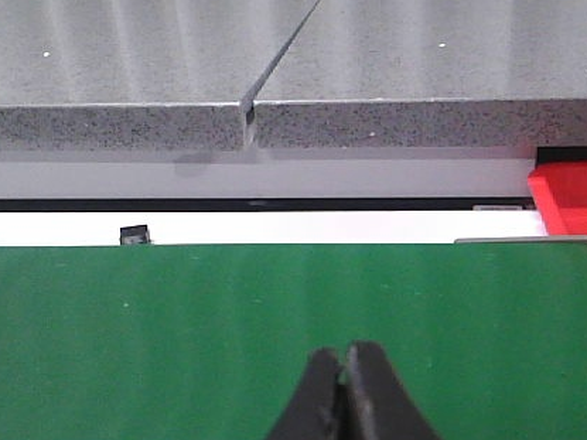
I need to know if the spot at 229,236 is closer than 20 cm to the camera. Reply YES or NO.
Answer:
NO.
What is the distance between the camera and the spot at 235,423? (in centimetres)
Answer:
It's roughly 26.8 cm from the lens.
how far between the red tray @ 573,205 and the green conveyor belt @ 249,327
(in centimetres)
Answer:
Around 32.1 cm.
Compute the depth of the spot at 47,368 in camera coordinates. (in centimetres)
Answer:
Looks like 30.8 cm.
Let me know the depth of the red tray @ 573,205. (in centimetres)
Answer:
Approximately 52.9 cm.
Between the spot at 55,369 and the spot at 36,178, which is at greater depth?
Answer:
The spot at 36,178 is the farther one.
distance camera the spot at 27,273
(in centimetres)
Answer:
It's about 37.8 cm away.
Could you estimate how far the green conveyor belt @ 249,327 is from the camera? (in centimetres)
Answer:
It's roughly 32.1 cm from the lens.
